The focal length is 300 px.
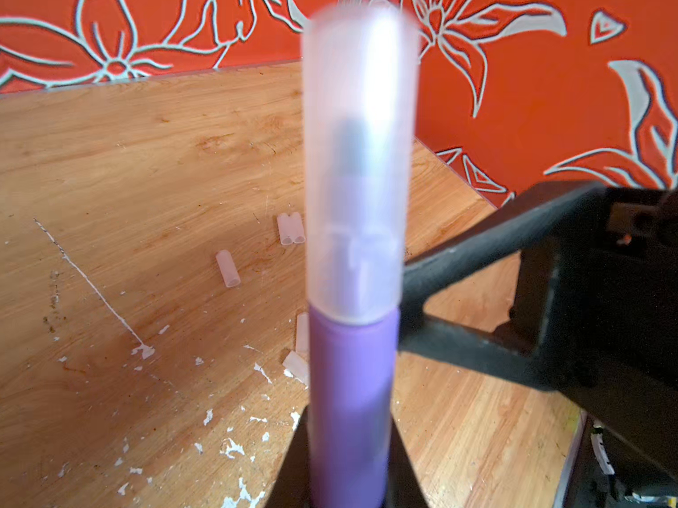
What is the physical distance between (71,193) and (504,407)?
0.519 metres

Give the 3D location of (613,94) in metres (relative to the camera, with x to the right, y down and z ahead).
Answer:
(0.407, -0.221, 0.437)

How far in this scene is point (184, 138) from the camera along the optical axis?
1.355 ft

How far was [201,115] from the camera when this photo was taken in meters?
0.447

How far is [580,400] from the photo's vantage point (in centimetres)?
9.9

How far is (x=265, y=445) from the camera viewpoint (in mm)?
252

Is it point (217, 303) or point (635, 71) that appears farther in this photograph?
point (635, 71)

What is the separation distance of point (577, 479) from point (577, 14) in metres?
0.565

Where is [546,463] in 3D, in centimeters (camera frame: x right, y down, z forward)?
(21.7, 20.4, 31.4)

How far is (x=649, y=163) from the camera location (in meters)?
0.442

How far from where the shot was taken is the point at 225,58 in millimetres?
551

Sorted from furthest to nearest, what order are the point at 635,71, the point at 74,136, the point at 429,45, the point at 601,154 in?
the point at 429,45, the point at 601,154, the point at 635,71, the point at 74,136

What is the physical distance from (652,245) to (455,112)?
1.986ft

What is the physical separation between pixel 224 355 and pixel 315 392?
263mm

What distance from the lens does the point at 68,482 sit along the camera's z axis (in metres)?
0.209

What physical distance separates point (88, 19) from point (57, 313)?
374mm

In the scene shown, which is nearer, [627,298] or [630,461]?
[627,298]

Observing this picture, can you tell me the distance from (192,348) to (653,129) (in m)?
0.652

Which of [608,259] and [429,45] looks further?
[429,45]

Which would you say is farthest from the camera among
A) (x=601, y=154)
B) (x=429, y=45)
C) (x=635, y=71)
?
(x=429, y=45)

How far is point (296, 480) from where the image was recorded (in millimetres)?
68

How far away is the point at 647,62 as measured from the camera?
0.401 meters

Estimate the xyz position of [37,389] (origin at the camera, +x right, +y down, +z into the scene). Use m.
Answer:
(-0.228, 0.096, 0.229)
